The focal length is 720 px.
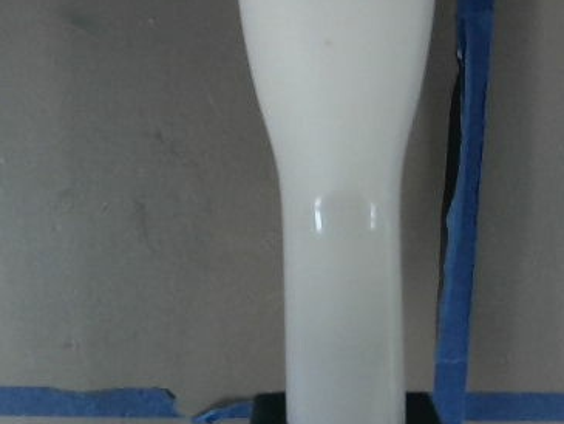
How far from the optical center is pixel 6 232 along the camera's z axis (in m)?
0.208

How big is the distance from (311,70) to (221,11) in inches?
2.97

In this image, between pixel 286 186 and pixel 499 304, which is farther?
pixel 499 304

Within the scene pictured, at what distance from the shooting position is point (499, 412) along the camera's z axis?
223 mm

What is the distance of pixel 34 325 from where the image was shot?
21.5 cm

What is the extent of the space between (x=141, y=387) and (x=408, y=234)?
0.093 metres

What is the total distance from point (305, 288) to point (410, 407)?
3.9cm

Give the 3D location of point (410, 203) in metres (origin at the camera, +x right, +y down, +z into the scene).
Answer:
(0.037, -0.002, 0.204)

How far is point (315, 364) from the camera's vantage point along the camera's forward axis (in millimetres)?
130

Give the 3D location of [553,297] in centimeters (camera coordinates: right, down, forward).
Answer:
(8.0, 2.5, 21.3)

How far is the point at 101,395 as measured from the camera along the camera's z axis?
8.71 inches

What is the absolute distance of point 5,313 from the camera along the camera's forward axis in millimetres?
214

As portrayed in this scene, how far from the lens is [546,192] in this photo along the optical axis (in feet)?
0.669

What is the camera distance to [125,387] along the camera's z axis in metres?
0.221

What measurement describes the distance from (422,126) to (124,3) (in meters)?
0.088

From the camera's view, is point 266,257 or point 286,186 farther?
point 266,257

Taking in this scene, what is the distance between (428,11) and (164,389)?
142 mm

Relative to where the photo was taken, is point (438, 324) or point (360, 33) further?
point (438, 324)

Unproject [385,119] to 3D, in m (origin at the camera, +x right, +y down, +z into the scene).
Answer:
(0.019, -0.017, 0.128)

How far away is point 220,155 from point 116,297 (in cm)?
5.3

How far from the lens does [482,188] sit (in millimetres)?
204
